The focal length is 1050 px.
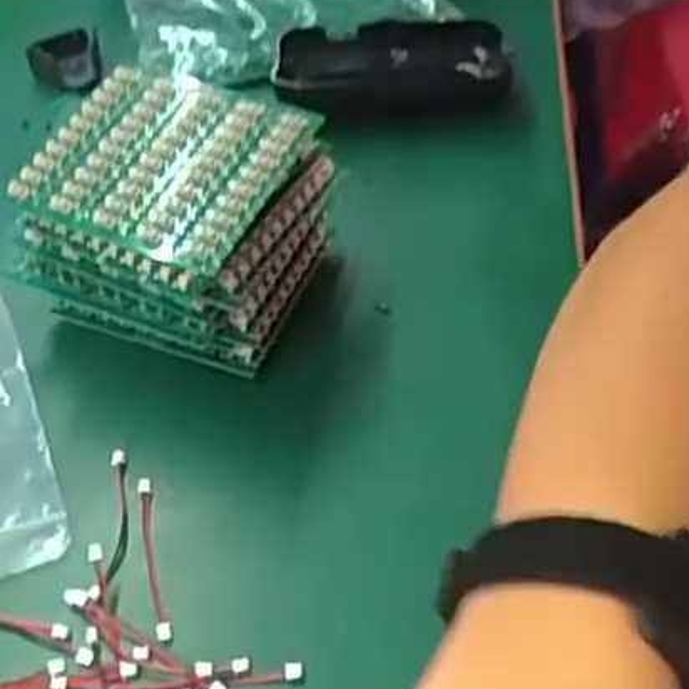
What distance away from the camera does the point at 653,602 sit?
25.1cm

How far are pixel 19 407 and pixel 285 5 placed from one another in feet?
0.88

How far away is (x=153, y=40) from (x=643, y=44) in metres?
0.79

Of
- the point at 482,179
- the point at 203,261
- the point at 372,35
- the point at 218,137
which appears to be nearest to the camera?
the point at 203,261

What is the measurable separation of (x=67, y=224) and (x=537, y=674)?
0.690 feet

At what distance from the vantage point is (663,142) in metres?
0.97

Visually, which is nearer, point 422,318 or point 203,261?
point 203,261

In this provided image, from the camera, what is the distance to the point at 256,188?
356mm

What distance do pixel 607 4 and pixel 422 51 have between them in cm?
63.0

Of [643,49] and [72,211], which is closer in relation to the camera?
[72,211]

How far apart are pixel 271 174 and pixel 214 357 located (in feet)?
0.24

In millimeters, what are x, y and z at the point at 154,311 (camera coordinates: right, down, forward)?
(-67, -12, 371)

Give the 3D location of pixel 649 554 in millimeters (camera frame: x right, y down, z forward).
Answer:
(72, 49, 258)

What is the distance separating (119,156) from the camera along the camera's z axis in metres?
0.37

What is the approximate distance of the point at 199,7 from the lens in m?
0.53

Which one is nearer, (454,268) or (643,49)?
(454,268)

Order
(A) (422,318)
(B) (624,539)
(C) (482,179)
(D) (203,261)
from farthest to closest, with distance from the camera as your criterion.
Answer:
(C) (482,179) → (A) (422,318) → (D) (203,261) → (B) (624,539)

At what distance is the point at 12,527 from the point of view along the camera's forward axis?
1.154 ft

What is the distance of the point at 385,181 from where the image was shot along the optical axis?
467mm

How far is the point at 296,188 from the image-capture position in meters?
0.38

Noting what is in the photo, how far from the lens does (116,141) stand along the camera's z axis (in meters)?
0.37

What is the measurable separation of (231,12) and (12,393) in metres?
0.25

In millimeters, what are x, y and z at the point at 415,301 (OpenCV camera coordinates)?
(28, -18, 424)
